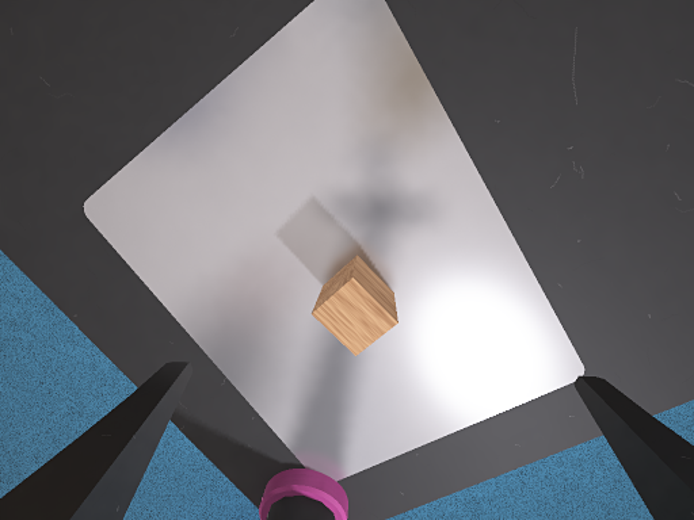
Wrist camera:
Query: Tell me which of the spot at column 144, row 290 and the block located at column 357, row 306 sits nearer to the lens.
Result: block located at column 357, row 306
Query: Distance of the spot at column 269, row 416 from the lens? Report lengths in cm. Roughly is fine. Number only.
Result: 30
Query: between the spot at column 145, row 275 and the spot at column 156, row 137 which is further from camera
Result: spot at column 145, row 275
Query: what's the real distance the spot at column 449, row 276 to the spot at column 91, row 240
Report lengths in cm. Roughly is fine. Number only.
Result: 29
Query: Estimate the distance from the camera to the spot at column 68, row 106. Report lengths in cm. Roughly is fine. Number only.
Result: 23
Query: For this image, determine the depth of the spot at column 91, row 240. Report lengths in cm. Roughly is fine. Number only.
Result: 26
